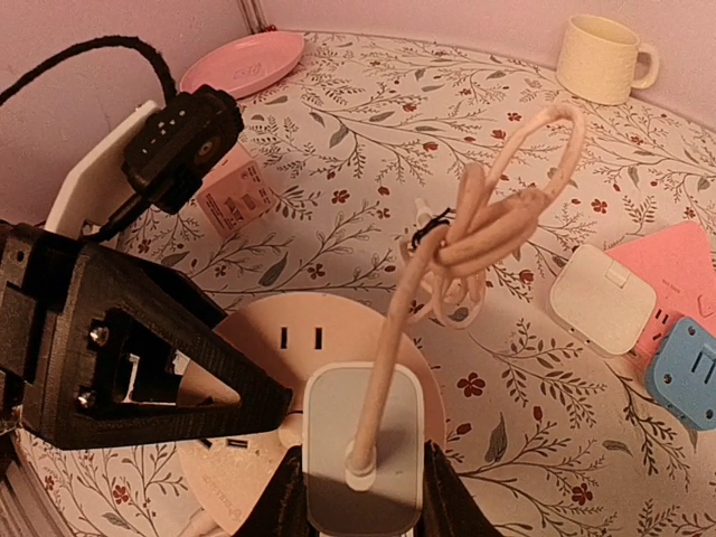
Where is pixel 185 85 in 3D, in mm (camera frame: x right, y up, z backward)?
(-265, 275, -496)

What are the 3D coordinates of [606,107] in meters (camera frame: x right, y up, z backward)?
(0.297, 0.190, -0.365)

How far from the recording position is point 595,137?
338mm

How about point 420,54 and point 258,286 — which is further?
point 420,54

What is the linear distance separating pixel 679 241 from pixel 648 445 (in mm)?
145

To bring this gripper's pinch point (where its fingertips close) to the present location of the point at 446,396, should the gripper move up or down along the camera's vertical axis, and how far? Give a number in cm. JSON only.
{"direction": "down", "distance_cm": 3.1}

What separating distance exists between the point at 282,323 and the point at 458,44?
0.55 metres

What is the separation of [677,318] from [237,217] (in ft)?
1.17

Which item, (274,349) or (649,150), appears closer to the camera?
(274,349)

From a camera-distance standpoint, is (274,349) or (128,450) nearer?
(274,349)

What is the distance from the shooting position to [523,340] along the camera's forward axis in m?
0.24

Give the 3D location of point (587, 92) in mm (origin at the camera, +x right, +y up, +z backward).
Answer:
(270, 205, -363)

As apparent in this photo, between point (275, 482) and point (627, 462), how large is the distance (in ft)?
0.76

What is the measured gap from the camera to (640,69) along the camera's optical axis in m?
0.35

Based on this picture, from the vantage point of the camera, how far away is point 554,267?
0.27 meters

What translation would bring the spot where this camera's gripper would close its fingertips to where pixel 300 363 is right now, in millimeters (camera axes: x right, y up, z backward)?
(-22, 19, -35)

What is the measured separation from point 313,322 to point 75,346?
0.08m

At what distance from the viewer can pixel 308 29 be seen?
62.2cm

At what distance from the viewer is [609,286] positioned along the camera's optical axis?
0.654 feet

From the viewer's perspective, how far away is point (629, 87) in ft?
1.13

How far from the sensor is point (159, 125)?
12.5 centimetres

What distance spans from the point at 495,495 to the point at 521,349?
9.8 cm

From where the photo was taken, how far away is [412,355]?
0.448 ft

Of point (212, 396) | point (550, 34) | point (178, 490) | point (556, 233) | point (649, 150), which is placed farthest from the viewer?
point (550, 34)

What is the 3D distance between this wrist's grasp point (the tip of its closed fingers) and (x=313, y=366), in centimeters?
4.2

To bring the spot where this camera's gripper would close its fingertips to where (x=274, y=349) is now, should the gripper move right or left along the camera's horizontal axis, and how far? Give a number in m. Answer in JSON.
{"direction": "left", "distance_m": 0.031}

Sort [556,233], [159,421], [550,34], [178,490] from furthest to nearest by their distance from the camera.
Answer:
[550,34]
[556,233]
[178,490]
[159,421]
